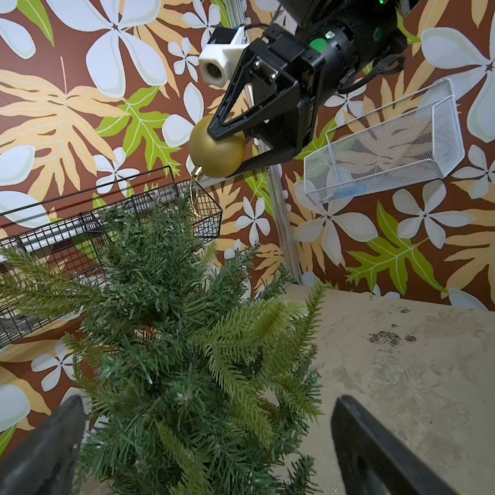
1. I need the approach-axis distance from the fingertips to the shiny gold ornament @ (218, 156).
Roughly 213mm.
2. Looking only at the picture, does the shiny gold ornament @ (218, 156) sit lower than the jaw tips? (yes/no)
No.
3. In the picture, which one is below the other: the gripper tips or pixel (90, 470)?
Pixel (90, 470).
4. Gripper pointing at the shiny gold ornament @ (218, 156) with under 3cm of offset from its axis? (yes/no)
No.
